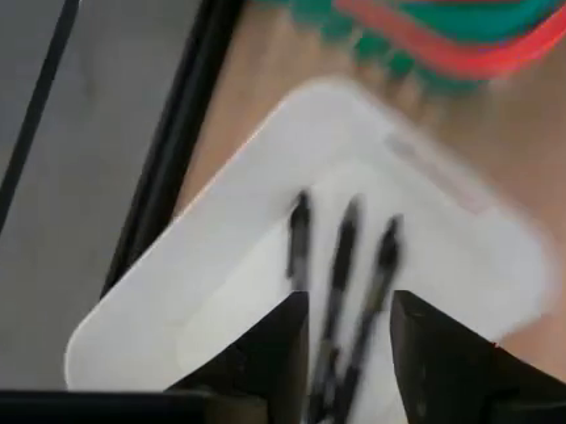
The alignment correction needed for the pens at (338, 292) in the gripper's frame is 0.1in right and 2.3in down.
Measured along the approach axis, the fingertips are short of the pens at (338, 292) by 4.9in.
